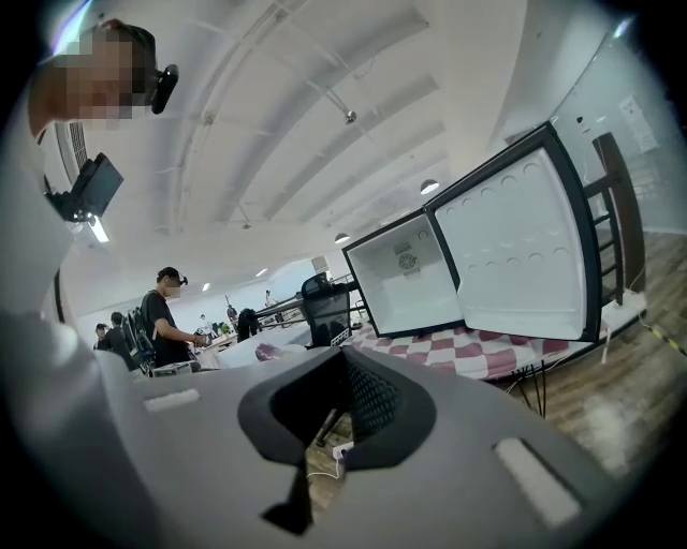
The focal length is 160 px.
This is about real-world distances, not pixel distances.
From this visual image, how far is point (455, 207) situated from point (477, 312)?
1.112 feet

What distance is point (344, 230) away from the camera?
6271 millimetres

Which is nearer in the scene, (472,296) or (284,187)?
(472,296)

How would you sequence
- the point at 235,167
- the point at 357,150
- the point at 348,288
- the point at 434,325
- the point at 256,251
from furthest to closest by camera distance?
the point at 256,251 > the point at 357,150 > the point at 235,167 > the point at 348,288 > the point at 434,325

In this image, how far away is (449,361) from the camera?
0.426 m

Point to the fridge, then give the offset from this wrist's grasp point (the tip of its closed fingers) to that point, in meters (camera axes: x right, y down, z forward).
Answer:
(413, 272), offset (0.377, -0.041, 0.726)

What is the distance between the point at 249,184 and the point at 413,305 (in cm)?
400.7

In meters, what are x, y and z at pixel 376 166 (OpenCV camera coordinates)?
(0.874, -2.914, 4.052)

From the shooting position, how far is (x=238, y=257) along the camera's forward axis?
4292mm

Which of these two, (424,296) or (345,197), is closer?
(424,296)

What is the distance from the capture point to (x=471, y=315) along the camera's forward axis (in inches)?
17.20

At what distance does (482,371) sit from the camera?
12.76 inches

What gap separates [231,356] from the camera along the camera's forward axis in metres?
1.346

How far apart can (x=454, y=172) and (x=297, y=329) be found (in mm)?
5736

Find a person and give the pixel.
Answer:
[165,312]

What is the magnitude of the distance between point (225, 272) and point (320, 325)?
424.0cm

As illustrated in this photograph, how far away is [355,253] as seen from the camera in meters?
0.794

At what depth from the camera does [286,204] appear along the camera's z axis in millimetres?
4339

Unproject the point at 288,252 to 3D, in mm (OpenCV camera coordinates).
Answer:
(-1932, -616, 5330)
